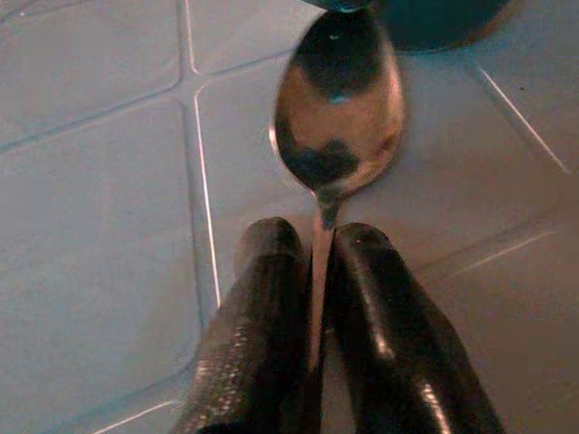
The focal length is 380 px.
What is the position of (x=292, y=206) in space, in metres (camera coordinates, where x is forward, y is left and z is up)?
(0.113, -0.001, 0.003)

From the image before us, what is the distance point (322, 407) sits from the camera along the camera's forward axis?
0.262 ft

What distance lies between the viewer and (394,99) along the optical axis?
0.121 metres

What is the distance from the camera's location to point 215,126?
0.134m

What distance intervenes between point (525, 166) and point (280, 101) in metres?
0.078

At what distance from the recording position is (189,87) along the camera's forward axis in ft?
0.487

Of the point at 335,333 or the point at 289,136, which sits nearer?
the point at 335,333

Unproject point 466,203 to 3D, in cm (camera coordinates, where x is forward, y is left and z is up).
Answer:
(10.5, -5.0, 0.4)

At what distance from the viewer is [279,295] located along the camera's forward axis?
67 millimetres

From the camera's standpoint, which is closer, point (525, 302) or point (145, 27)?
point (525, 302)

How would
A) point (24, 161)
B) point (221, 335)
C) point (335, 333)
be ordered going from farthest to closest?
point (24, 161) → point (335, 333) → point (221, 335)

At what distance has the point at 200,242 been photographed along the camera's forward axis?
113mm

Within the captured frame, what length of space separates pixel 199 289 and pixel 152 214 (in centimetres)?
3.4

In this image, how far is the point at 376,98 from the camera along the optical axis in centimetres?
12.1

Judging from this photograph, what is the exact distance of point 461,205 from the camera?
10.5 centimetres

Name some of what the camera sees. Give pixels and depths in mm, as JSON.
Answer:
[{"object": "spoon", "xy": [338, 108], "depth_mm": 120}]

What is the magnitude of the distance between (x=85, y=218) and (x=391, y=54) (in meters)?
0.117

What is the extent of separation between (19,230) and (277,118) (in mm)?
97
